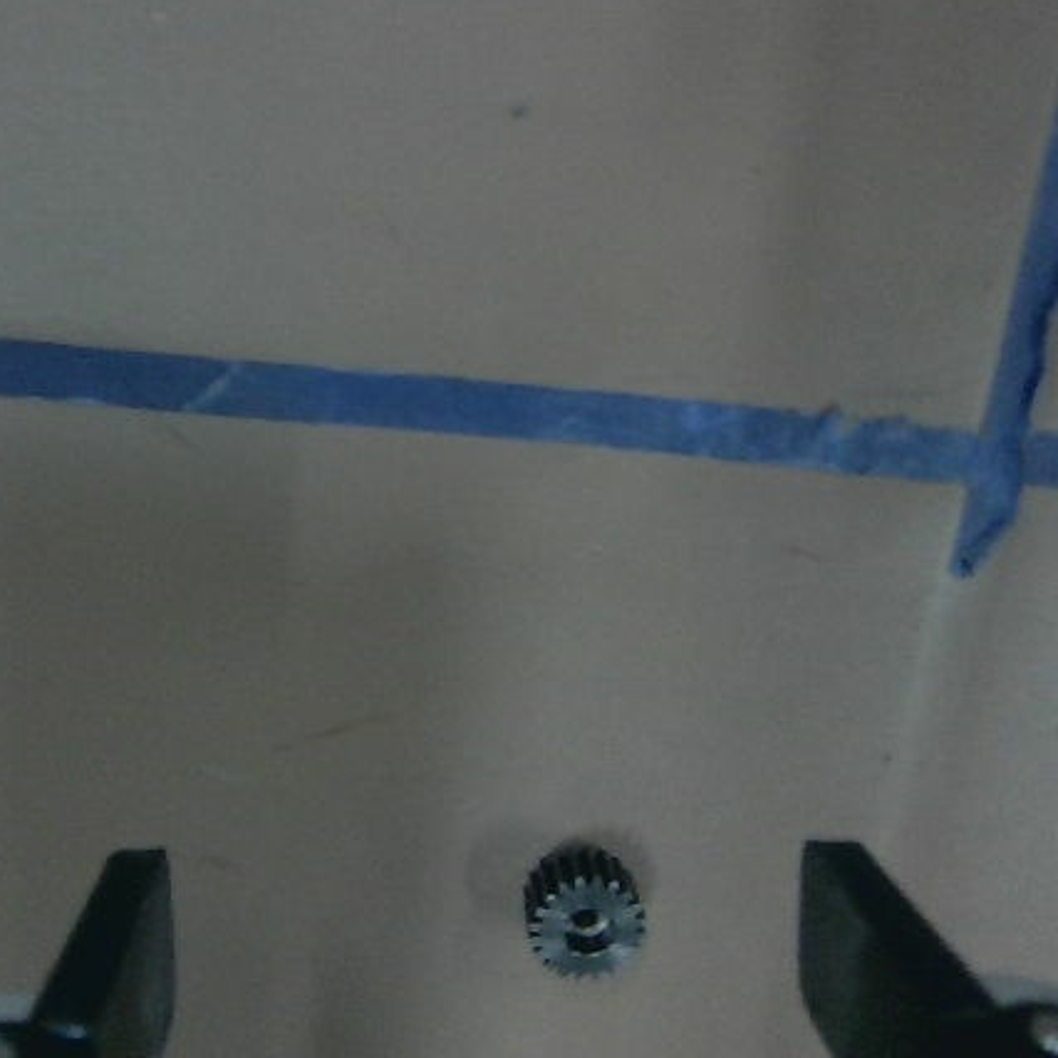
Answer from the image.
(1) Ignore everything else; how wide is the small black toothed bearing gear? No need to be exact. Answer in a sentence.
Solution: I'd say 2 cm.
